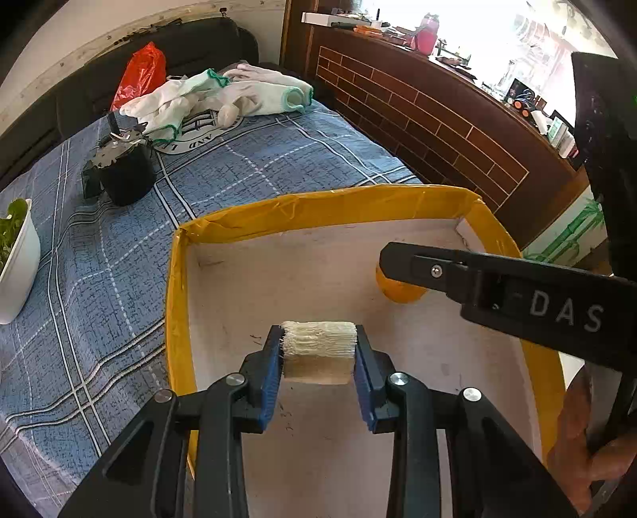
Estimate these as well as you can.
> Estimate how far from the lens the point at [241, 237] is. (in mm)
It's roughly 146 mm from the lens.
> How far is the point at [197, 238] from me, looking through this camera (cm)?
Somewhere near 13.0 cm.
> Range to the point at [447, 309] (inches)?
Depth: 6.2 in.
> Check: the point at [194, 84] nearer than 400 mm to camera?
yes
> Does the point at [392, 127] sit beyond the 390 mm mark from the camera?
yes
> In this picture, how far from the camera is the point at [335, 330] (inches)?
Looks like 4.2 in.
